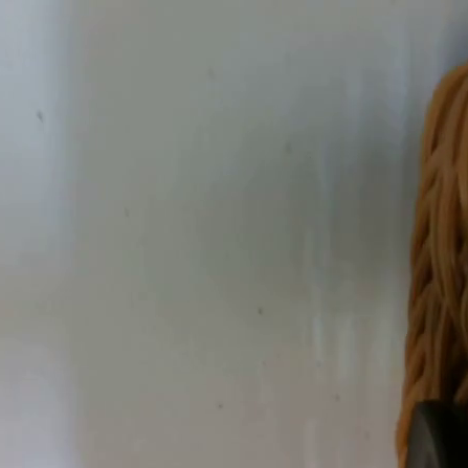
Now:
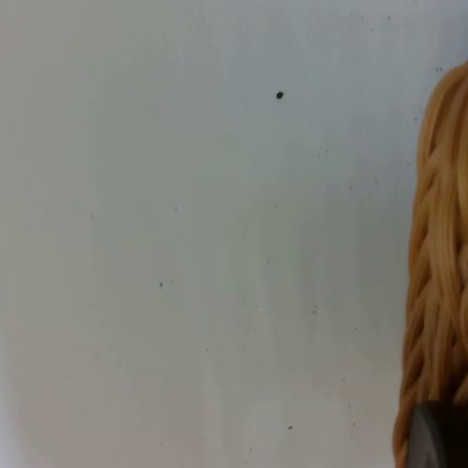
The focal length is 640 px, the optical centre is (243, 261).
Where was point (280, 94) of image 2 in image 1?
out of view
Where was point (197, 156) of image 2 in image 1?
out of view
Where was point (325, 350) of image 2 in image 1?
[298, 197]
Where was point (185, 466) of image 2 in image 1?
[111, 368]
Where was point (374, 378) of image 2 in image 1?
[370, 231]
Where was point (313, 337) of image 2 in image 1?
[280, 180]
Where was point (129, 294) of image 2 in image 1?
out of view
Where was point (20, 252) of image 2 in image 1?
out of view
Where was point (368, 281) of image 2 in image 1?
[358, 91]
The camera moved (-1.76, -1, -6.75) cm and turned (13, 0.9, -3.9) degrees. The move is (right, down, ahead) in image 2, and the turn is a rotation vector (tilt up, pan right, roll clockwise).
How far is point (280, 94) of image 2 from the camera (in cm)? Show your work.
Same point in image 1: out of view, so can't triangulate
Estimated depth ≈ 21.6 cm
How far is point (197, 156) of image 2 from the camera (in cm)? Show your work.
Same point in image 1: out of view, so can't triangulate
Estimated depth ≈ 20.6 cm
